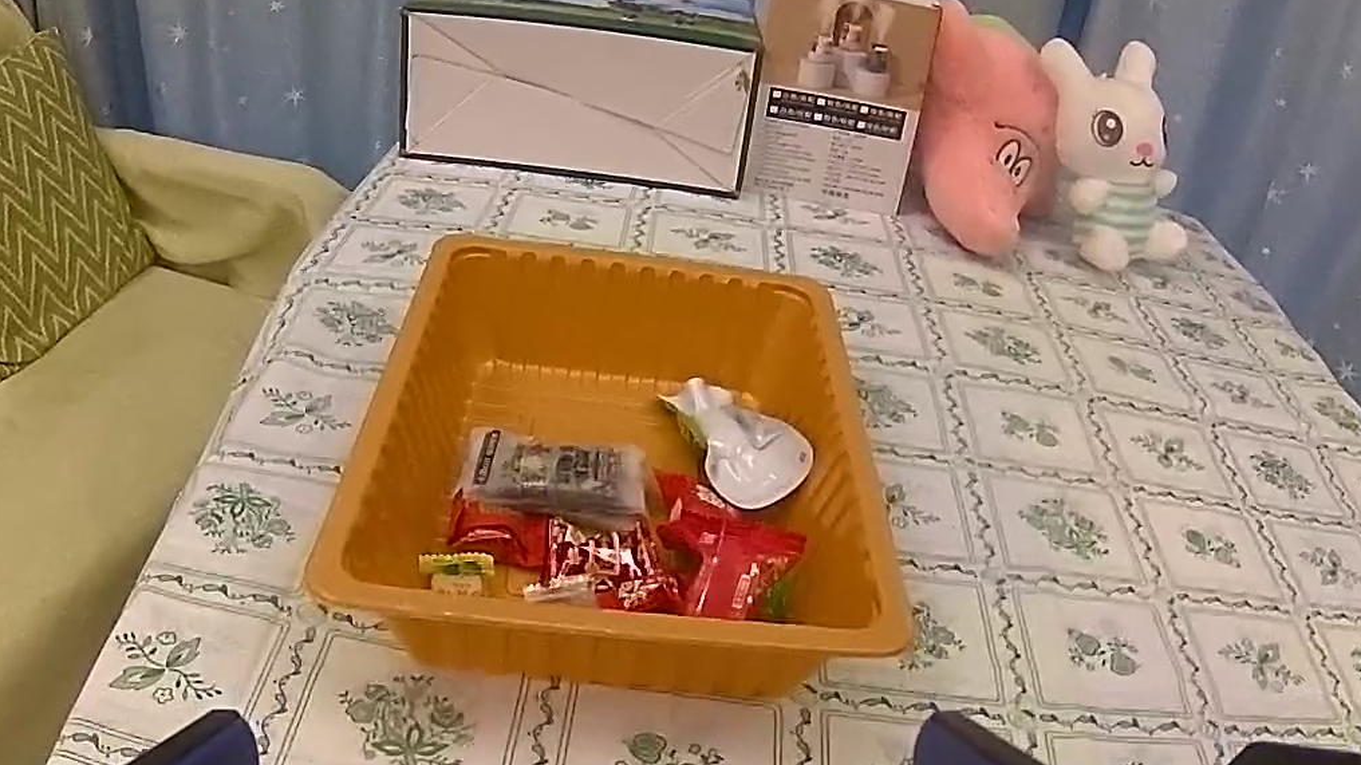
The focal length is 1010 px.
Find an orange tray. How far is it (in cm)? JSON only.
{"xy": [520, 334], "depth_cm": 55.0}
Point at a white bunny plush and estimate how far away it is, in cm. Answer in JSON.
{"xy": [1108, 117], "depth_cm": 68.5}
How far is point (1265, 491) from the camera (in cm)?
53.9
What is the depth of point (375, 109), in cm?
122.3
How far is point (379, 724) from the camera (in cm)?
37.0
